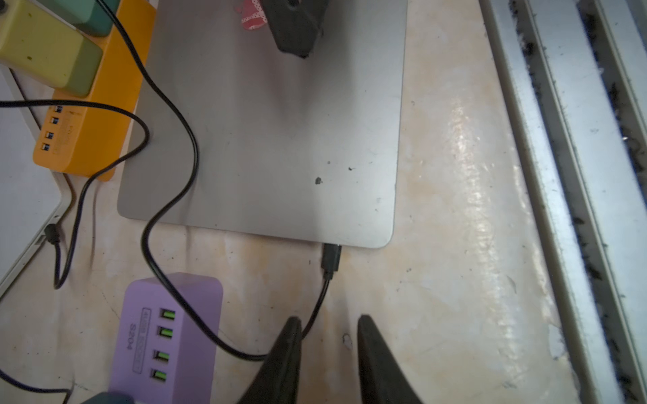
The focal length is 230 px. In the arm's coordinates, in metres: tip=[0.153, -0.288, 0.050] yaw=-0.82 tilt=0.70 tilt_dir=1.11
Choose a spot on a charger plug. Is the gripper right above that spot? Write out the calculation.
Charger plug: at (331, 261)
Where the gripper would land: (346, 302)
Offset right in the picture ≈ -0.007 m
Offset up in the picture ≈ 0.023 m
Picture right, in the arm's axes = (cos(yaw), sin(yaw)) = (cos(-0.82), sin(-0.82)) = (0.682, -0.731)
Picture up, in the arm's axes = (-sin(yaw), cos(yaw)) = (0.731, 0.682)
Move = offset right × picture right + offset up × picture up = -0.007 × (0.682, -0.731) + 0.023 × (0.731, 0.682) = (0.012, 0.021) m
Target = tip + move = (0.153, -0.288) + (0.012, 0.021) = (0.165, -0.267) m
Length of the move = √(0.012² + 0.021²) = 0.024 m
Lined up (within 0.02 m)? 0.024 ≥ 0.02, so no
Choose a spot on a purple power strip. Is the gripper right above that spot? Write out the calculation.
Purple power strip: at (168, 336)
Where the gripper would land: (346, 302)
Offset right in the picture ≈ -0.101 m
Offset up in the picture ≈ -0.017 m
Picture right, in the arm's axes = (cos(yaw), sin(yaw)) = (cos(-0.82), sin(-0.82)) = (0.682, -0.731)
Picture up, in the arm's axes = (-sin(yaw), cos(yaw)) = (0.731, 0.682)
Move = offset right × picture right + offset up × picture up = -0.101 × (0.682, -0.731) + (-0.017) × (0.731, 0.682) = (-0.081, 0.062) m
Target = tip + move = (0.153, -0.288) + (-0.081, 0.062) = (0.072, -0.226) m
Length of the move = √((-0.081)² + 0.062²) = 0.102 m
Lined up (within 0.02 m)? 0.102 ≥ 0.02, so no
